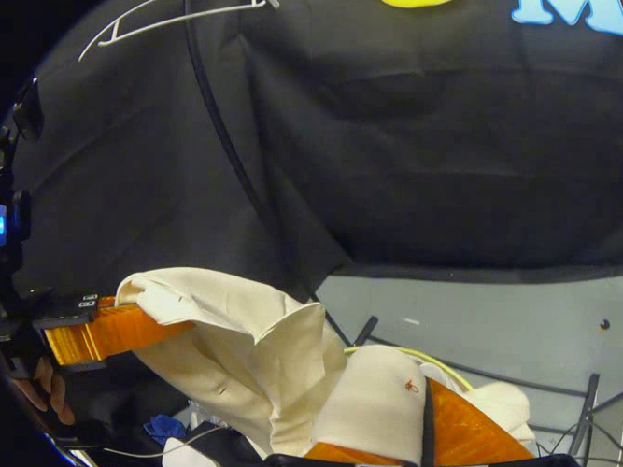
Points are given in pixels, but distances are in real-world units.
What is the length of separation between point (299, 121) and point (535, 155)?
2.592ft

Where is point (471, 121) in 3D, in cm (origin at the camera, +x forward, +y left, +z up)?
(71.1, -42.4, 38.0)

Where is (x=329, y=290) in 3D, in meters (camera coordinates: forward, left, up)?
(1.279, -0.072, -0.281)

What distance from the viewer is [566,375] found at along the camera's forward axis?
529 mm

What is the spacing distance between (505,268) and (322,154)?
0.863 meters

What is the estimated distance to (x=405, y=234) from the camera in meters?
1.107

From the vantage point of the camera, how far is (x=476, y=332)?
2.646 ft

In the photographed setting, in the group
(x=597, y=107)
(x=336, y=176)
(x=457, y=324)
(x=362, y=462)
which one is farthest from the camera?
(x=336, y=176)

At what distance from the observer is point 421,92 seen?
2.420 feet

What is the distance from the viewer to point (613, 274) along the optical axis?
0.669 meters

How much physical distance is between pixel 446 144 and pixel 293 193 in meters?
0.628

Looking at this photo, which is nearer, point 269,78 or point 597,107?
point 597,107

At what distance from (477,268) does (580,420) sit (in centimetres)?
77.6

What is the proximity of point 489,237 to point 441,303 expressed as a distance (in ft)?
1.080

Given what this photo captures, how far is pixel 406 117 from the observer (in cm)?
81.1

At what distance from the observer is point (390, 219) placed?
1089mm

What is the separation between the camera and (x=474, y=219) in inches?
35.76

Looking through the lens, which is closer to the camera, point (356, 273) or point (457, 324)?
point (457, 324)

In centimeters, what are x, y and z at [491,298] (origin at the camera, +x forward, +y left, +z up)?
(88.0, -62.2, -26.1)

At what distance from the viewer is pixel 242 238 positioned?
1.193 meters

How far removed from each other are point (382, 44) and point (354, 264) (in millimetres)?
1026

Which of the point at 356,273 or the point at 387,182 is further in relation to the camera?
the point at 356,273

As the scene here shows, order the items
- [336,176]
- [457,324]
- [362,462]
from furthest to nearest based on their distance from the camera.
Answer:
[336,176]
[457,324]
[362,462]
